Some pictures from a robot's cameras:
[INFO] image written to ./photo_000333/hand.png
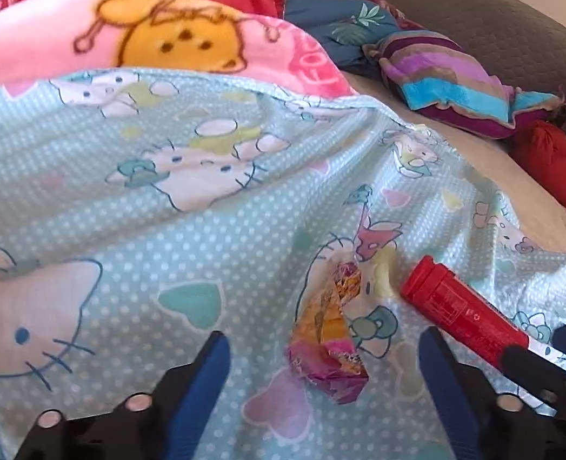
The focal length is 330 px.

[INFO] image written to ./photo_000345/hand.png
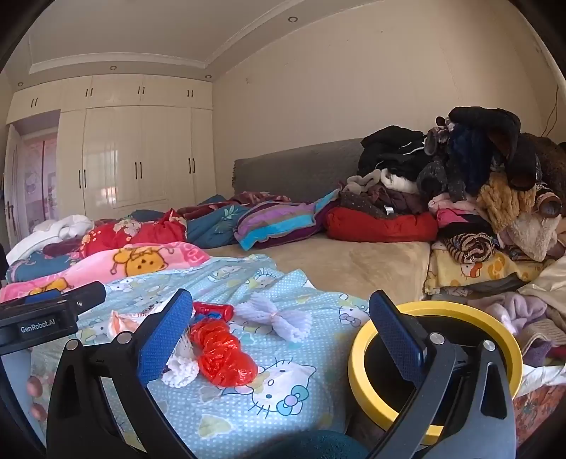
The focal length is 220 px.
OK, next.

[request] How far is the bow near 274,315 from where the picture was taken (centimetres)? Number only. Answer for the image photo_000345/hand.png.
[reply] 33.1
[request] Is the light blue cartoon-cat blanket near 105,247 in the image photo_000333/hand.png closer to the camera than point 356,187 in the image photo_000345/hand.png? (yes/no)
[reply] yes
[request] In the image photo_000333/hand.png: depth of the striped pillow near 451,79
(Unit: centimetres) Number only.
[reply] 53.2
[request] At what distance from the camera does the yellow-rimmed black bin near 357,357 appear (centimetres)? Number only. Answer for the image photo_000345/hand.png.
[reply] 22.3
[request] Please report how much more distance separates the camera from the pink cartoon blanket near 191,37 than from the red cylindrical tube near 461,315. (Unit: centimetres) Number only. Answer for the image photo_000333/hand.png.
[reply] 14.5
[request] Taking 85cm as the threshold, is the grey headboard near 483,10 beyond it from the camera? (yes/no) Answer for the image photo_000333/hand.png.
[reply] yes
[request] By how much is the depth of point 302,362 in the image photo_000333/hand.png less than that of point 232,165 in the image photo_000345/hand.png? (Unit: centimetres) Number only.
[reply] 269.5
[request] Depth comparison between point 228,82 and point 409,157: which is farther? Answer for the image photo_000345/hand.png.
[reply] point 228,82
